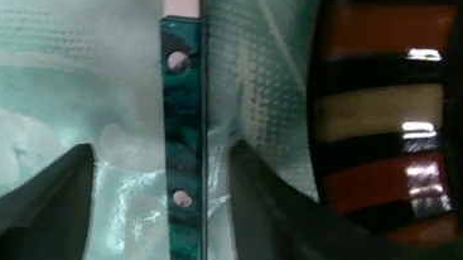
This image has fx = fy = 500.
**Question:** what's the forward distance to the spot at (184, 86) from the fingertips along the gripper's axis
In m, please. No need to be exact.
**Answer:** 0.01 metres.

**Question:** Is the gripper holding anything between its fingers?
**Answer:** No, its fingers are apart, with a dark green strip lying between them but not gripped.

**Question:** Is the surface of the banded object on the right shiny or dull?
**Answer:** It is shiny, with bright reflections on it.

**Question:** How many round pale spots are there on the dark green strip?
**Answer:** Two

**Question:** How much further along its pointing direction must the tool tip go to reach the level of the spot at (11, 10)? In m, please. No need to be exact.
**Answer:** 0.05 metres.

